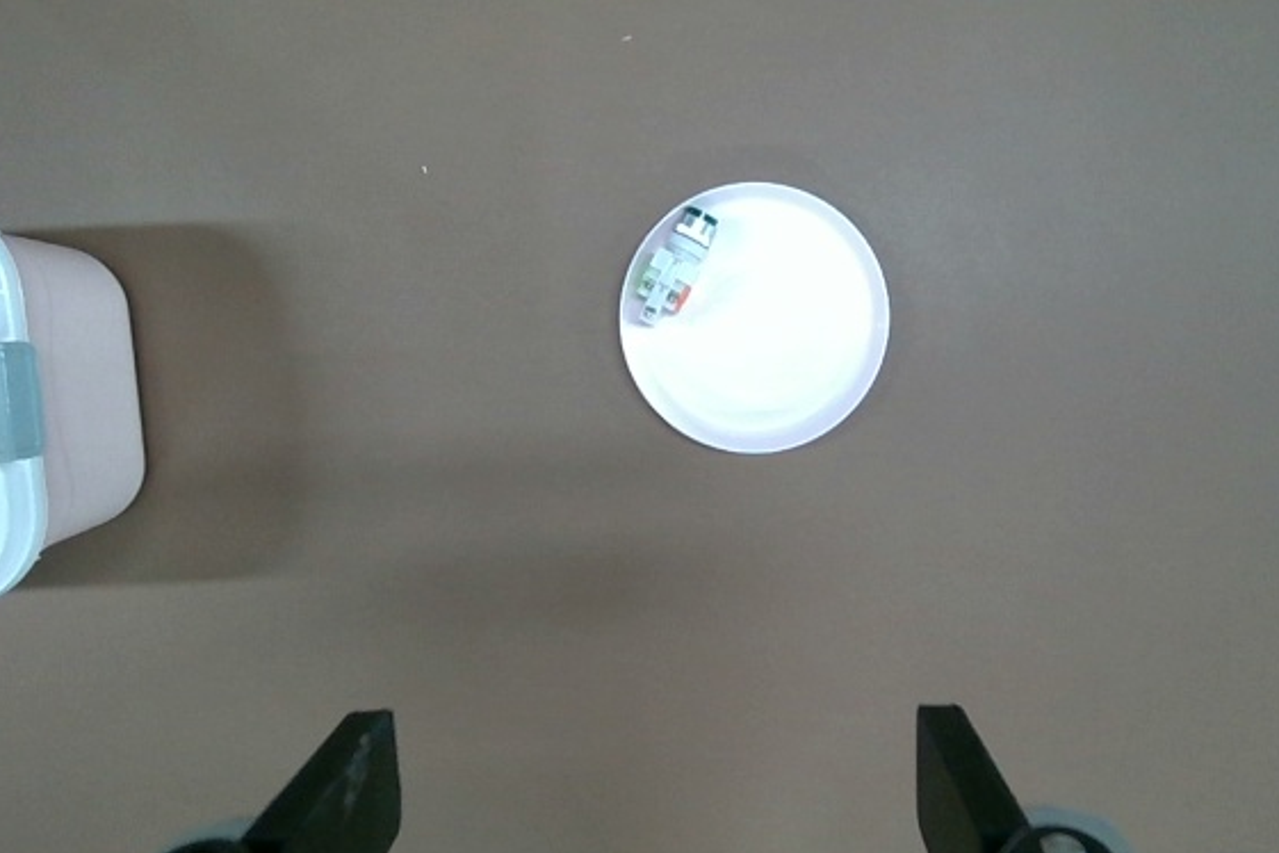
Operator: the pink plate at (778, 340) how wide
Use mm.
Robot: Around 184 mm across.
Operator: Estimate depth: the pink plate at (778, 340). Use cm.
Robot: It's roughly 61.9 cm from the lens.
